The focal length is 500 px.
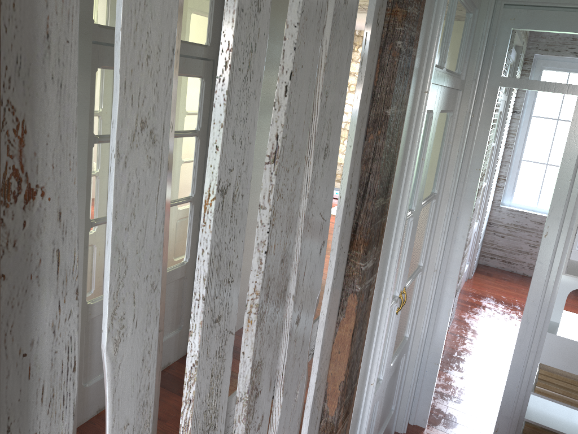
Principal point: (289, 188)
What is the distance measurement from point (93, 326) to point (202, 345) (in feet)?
7.20

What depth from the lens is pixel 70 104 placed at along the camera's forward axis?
495 millimetres

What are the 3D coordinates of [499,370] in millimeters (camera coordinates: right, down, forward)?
(1663, 1438, 3953)

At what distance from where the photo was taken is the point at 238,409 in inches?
40.7

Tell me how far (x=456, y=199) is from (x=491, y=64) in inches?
29.8

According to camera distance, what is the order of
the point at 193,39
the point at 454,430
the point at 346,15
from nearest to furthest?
the point at 346,15, the point at 454,430, the point at 193,39

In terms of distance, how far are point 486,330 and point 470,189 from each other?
7.76ft

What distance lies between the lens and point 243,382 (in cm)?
102

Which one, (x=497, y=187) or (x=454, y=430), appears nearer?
(x=454, y=430)

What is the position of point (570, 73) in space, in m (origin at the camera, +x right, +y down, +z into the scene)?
(1.45, -0.60, 2.58)

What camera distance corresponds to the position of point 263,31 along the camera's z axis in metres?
0.79

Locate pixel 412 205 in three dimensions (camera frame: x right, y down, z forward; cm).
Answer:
(55, 7, 221)

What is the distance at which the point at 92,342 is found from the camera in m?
2.77

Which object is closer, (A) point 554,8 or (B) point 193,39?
(A) point 554,8

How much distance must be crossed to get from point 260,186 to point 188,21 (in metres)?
1.53

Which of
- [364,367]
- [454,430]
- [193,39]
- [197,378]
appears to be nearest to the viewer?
[197,378]

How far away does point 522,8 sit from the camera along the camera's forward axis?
2.60 meters

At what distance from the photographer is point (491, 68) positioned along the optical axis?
270cm

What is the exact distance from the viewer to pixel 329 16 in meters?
1.00

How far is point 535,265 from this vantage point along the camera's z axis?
2732 millimetres

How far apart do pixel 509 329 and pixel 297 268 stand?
4283mm

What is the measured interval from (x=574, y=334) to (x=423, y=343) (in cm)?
82

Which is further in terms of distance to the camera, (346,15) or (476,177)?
(476,177)
